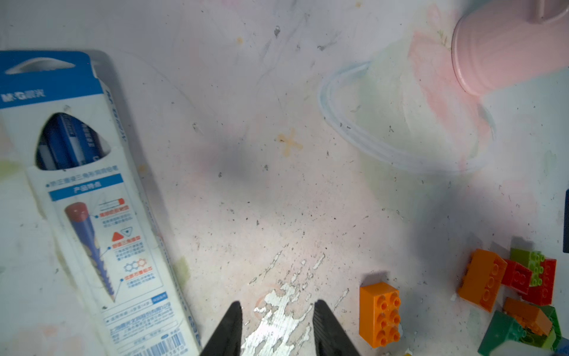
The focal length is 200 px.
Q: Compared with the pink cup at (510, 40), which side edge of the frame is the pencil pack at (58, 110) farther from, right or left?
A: right
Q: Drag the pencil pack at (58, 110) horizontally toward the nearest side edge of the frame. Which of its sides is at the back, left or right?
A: right
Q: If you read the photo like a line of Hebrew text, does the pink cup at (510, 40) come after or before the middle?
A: before
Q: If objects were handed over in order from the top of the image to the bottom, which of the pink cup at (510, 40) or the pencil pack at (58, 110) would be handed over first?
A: the pink cup
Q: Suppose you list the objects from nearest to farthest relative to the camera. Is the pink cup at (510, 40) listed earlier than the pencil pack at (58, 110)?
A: no
